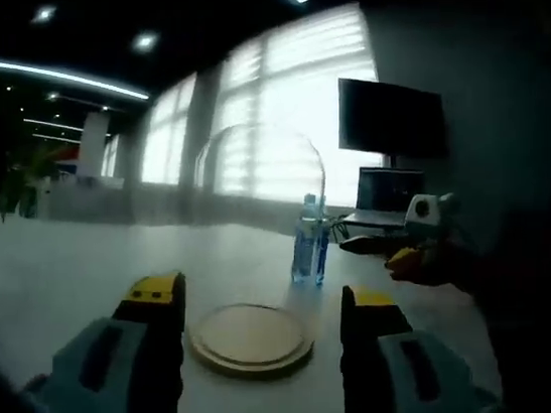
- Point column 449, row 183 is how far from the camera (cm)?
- approx. 88.8 cm
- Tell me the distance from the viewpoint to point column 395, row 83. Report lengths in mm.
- approx. 1090 mm
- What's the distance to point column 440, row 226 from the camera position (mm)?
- approx. 251 mm
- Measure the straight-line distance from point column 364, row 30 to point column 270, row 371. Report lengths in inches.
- approx. 79.0 in
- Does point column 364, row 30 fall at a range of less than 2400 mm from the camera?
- yes
